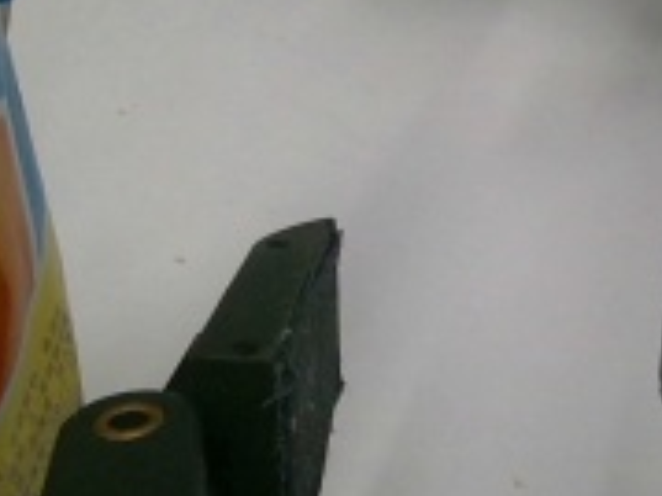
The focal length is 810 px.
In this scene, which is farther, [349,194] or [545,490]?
[349,194]

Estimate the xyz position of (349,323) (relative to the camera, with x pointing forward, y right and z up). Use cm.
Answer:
(19.8, 0.5, -1.9)

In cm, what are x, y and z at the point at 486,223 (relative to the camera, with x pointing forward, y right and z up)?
(21.8, 4.3, 0.7)

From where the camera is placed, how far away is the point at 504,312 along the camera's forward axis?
20.4 cm

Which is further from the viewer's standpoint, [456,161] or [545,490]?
[456,161]

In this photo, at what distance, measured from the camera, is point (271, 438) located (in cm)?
7.6

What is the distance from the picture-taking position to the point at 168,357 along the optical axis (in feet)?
0.61

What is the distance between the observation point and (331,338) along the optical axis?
10.4cm

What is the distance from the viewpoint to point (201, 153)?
21.9cm

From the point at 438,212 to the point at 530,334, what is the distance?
4.2 cm

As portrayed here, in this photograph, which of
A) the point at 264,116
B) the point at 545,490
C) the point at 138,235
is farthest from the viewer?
the point at 264,116

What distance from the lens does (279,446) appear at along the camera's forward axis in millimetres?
77

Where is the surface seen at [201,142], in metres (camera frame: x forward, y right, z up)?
(0.221, -0.034, 0.028)

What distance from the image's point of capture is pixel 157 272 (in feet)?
0.65

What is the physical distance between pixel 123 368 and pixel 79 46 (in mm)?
98

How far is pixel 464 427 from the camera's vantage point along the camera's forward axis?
18.7cm

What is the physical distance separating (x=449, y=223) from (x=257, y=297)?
0.14 m

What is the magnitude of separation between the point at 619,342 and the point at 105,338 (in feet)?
0.42

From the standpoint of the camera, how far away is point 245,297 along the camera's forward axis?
0.09m

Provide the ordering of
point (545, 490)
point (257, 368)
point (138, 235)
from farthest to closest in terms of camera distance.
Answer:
point (138, 235) > point (545, 490) > point (257, 368)

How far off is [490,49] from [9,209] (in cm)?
20.1

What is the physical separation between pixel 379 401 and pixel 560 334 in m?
0.05

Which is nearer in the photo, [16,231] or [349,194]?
[16,231]
